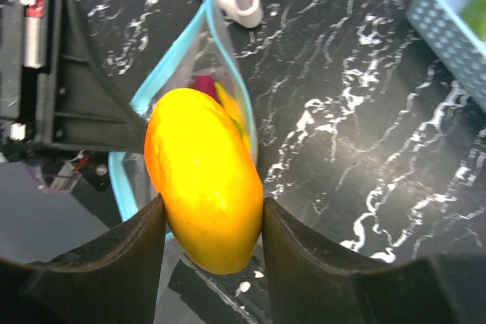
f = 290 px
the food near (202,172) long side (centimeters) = 9.7
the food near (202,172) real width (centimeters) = 4.4
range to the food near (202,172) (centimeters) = 12.5
